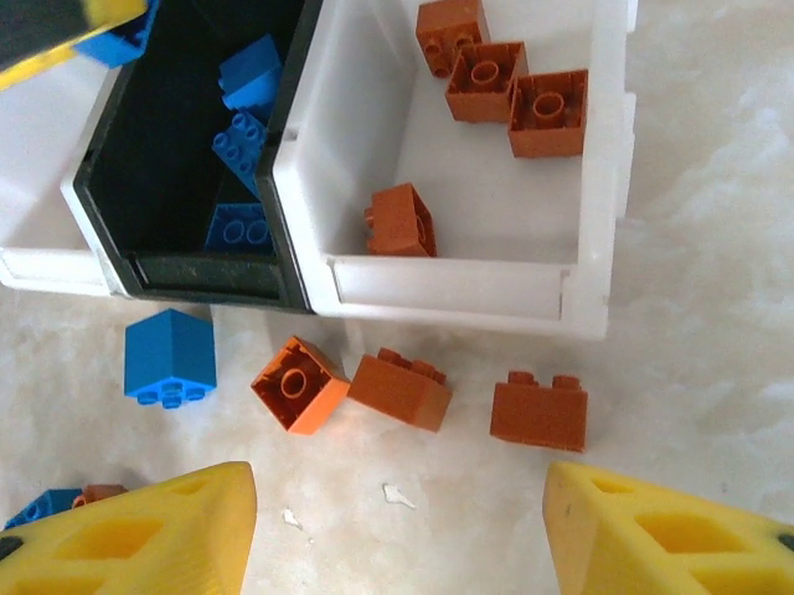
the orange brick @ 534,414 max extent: 3.1 cm
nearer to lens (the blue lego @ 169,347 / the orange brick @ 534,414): the orange brick
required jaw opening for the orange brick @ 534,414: 2.0 cm
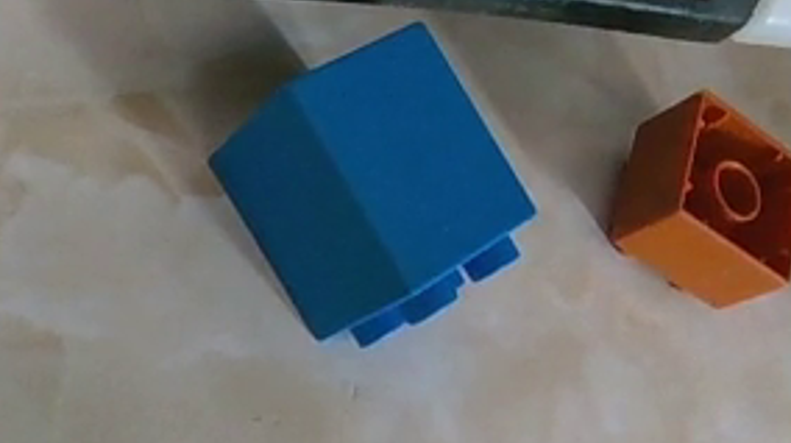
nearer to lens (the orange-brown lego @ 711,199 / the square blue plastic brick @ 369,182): the square blue plastic brick
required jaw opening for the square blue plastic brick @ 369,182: 4.3 cm
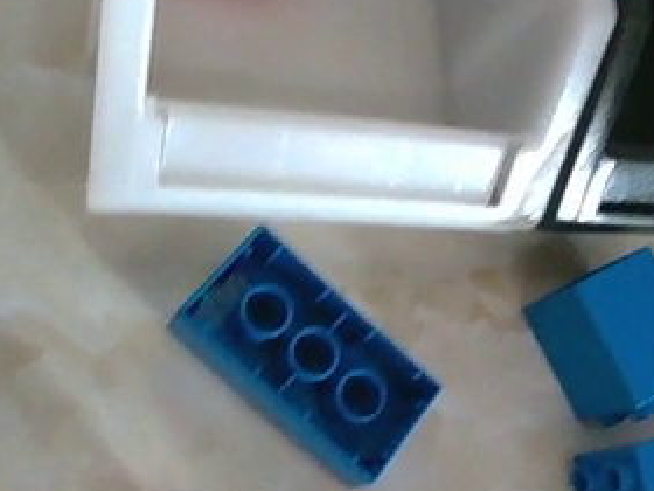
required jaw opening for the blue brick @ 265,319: 3.4 cm
